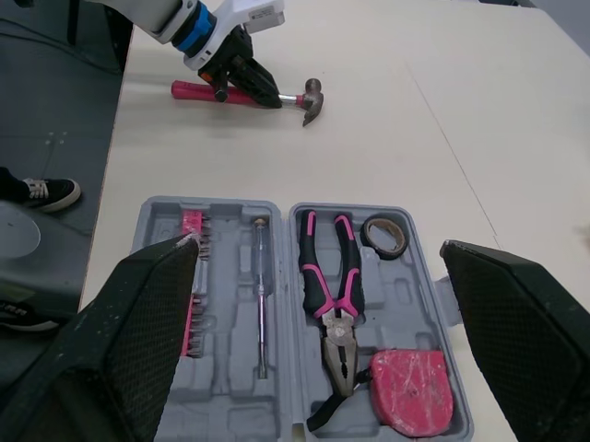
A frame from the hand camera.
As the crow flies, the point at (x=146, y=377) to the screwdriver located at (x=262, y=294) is 22 cm.
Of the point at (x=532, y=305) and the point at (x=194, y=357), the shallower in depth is the point at (x=532, y=305).
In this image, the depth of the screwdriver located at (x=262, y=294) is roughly 28 cm.
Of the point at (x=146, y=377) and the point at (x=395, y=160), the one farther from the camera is the point at (x=395, y=160).
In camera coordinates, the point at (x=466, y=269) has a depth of 9 cm.
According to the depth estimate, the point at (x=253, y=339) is 26 cm from the camera.
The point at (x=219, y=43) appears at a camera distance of 36 cm.
